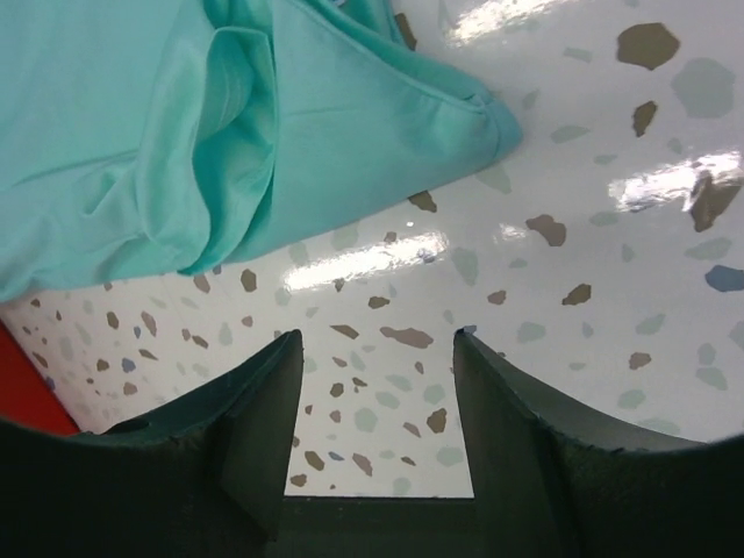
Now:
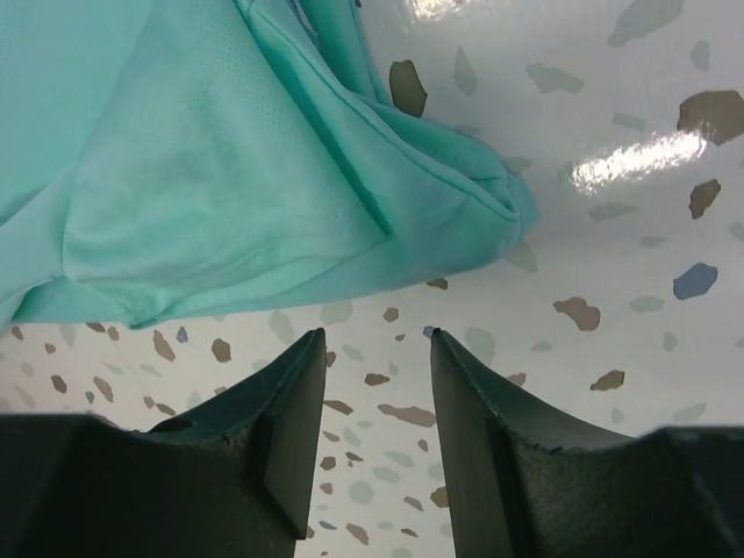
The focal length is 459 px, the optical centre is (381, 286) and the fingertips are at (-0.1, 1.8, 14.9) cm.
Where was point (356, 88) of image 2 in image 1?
[369, 24]
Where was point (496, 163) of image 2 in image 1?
[472, 89]
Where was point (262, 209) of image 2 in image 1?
[272, 138]
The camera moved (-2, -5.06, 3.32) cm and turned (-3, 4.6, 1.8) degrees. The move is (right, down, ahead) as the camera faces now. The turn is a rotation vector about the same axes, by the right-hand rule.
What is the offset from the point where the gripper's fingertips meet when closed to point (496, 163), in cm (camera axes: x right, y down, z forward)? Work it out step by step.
Match in image 1: (472, 89)
Lens distortion: small
With the camera's turn undone = (472, 89) rotated by (3, -4.6, -1.8) degrees = (429, 60)
Disparity in y = 60 - 163 = -103 px
Pixels from centre = 60 - 286 = -226 px
Depth = (focal length × move down - pixels from centre × move ahead) / disparity = (459 × (-5.06) - (-226) × 3.32) / (-103) = (-2322.54 - (-750.32)) / (-103) = -1572.22 / (-103) = 15.3 cm
Right of the camera = (x - centre x) × depth / focal length = (496 - 381) × 15.3 / 459 = 3.8 cm
Down from the camera = (y - centre y) × depth / focal length = (163 - 286) × 15.3 / 459 = -4.1 cm
From the fingertips = (right, down, depth) - fingertips = (3.8, -4.1, 15.3) - (-0.1, 1.8, 14.9) = (3.9, -5.9, 0.4) cm
Between the fingers? no
